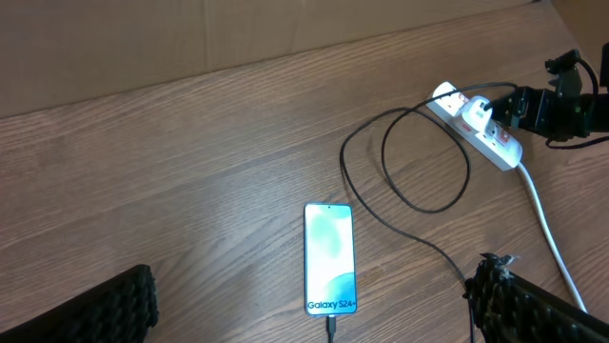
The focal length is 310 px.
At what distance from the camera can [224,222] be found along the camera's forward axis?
1.451 ft

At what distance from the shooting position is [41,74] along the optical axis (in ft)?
1.220

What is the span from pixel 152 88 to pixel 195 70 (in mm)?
70

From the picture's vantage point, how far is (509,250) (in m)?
0.546

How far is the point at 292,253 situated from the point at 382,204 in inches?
6.68

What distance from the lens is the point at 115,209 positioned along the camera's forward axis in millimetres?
413

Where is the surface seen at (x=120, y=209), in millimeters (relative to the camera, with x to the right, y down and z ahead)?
(-249, 50, 414)

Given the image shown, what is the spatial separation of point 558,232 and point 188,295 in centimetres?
66.3

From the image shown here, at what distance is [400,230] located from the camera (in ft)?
1.658

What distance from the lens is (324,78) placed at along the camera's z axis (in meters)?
0.553

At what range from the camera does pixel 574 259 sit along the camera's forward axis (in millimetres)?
575

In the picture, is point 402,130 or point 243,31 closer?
point 243,31

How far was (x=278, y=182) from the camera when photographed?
0.478 metres

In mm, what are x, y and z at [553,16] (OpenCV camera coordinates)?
(627, -392, 775)

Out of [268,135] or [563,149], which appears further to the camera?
[563,149]

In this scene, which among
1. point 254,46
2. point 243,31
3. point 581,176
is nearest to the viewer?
point 243,31

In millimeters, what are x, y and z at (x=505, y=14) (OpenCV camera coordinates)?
(479, -375, 732)

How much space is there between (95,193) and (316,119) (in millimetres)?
342

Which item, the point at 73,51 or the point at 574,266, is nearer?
the point at 73,51

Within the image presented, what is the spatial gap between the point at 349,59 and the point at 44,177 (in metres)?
0.510

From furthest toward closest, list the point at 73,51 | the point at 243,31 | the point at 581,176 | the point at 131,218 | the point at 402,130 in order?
the point at 581,176 → the point at 402,130 → the point at 243,31 → the point at 131,218 → the point at 73,51

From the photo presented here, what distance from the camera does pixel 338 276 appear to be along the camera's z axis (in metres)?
0.452

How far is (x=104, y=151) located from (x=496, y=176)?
66.4cm
